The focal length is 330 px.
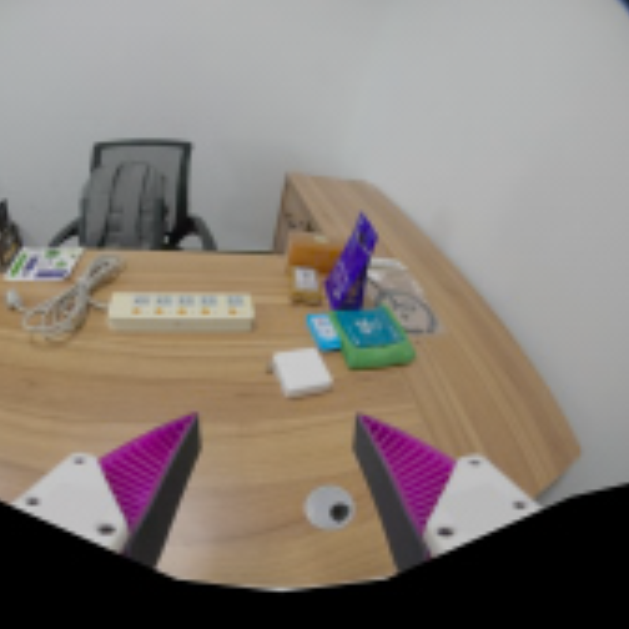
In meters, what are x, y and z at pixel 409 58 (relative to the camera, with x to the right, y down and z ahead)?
(0.482, -1.160, 1.110)

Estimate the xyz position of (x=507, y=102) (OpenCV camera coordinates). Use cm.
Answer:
(65.4, -66.1, 74.5)

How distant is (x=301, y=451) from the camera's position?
0.438 meters

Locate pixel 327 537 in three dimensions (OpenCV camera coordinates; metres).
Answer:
(0.025, 0.285, 0.346)

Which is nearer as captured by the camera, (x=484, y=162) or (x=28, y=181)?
(x=484, y=162)

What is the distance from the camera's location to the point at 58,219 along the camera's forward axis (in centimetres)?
142.3

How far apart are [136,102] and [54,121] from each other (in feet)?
1.620

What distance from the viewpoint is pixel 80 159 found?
1266mm

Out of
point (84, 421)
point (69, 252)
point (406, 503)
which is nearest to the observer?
point (406, 503)

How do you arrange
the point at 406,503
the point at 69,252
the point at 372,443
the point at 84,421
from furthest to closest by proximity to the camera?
the point at 69,252 → the point at 84,421 → the point at 372,443 → the point at 406,503

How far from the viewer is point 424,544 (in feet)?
0.220

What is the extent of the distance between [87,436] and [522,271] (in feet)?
3.602

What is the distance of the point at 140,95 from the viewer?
117.6 cm

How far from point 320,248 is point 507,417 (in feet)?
1.852

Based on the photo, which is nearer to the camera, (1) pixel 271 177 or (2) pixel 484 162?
(2) pixel 484 162

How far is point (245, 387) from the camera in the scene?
495 millimetres

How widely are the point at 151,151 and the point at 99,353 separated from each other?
0.921 m

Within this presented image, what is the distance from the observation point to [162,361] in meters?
0.485

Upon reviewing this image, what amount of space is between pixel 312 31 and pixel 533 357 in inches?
68.36

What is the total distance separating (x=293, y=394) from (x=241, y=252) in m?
1.636

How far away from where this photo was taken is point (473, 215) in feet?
3.286

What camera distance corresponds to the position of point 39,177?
3.981ft

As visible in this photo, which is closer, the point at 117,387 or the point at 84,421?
the point at 84,421
